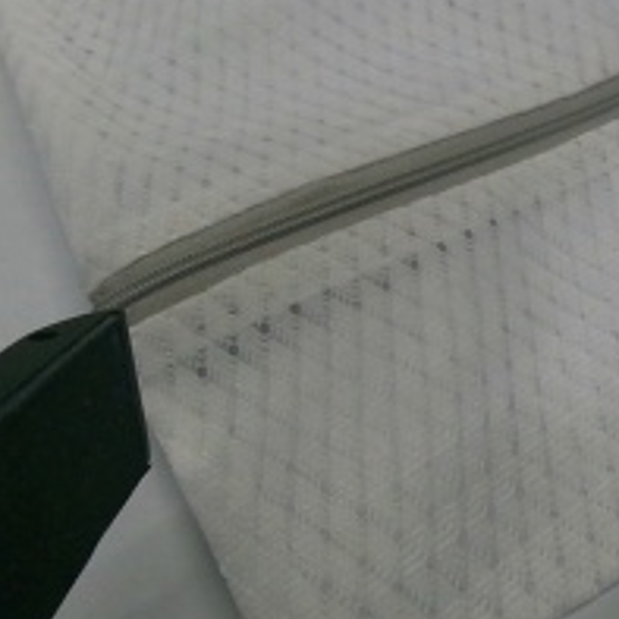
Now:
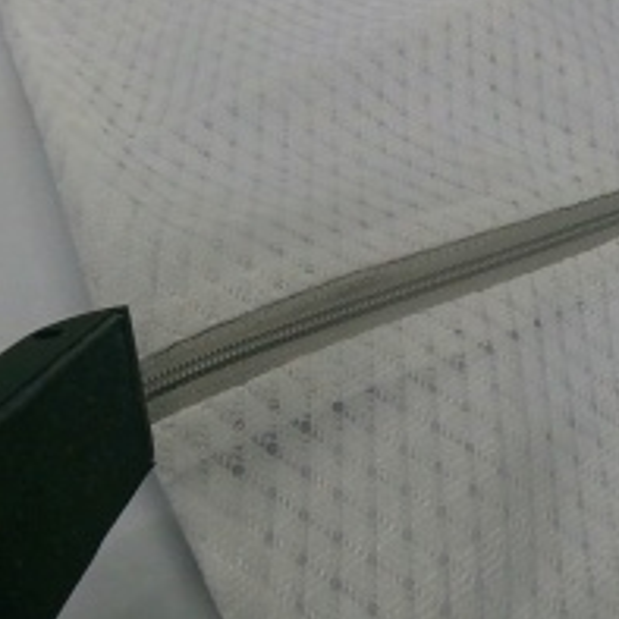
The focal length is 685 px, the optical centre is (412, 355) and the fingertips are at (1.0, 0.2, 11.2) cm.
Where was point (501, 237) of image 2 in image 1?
[456, 143]
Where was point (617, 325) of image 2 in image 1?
[576, 220]
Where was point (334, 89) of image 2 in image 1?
[293, 18]
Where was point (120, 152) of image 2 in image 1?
[89, 92]
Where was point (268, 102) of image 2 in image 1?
[229, 36]
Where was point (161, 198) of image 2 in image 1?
[126, 130]
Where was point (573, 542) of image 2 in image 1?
[531, 424]
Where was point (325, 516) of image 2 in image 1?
[283, 408]
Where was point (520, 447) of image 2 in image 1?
[472, 337]
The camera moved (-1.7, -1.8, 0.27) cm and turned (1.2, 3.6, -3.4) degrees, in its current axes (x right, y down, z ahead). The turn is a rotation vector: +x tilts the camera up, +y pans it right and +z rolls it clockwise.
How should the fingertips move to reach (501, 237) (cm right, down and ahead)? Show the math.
Same point in image 1: (456, 143)
Lens distortion: small
Corrected for the turn = (456, 143) rotated by (-1.2, -3.6, 3.4) degrees = (425, 161)
Disparity in x = 425 - 501 = -76 px
Pixels from centre = 425 - 412 = 13 px
Depth = (focal length * move right - pixels from centre * move ahead) / disparity = (685 * (-1.7) - 13 * 0.27) / (-76) = (-1164.5 - 3.51) / (-76) = -1168.01 / (-76) = 15.4 cm
Right of the camera = (x - centre x) * depth / focal length = (501 - 412) * 15.4 / 685 = 2.0 cm
Down from the camera = (y - centre y) * depth / focal length = (237 - 355) * 15.4 / 685 = -2.7 cm
From the fingertips = (right, down, depth) - fingertips = (2.0, -2.7, 15.4) - (1.0, 0.2, 11.2) = (1.0, -2.9, 4.2) cm
Would the fingertips close on that exact spot? no
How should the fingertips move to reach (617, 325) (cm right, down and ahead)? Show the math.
Same point in image 1: (576, 220)
Lens distortion: small
Corrected for the turn = (576, 220) rotated by (-1.2, -3.6, 3.4) degrees = (538, 245)
Disparity in y = 245 - 325 = -80 px
Pixels from centre = 245 - 355 = -110 px
Depth = (focal length * move down - pixels from centre * move ahead) / disparity = (685 * (-1.8) - (-110) * 0.27) / (-80) = (-1233 - (-29.7)) / (-80) = -1203.3 / (-80) = 15.0 cm
Right of the camera = (x - centre x) * depth / focal length = (617 - 412) * 15.0 / 685 = 4.5 cm
Down from the camera = (y - centre y) * depth / focal length = (325 - 355) * 15.0 / 685 = -0.7 cm
From the fingertips = (right, down, depth) - fingertips = (4.5, -0.7, 15.0) - (1.0, 0.2, 11.2) = (3.5, -0.9, 3.8) cm
Would the fingertips close on that exact spot? no
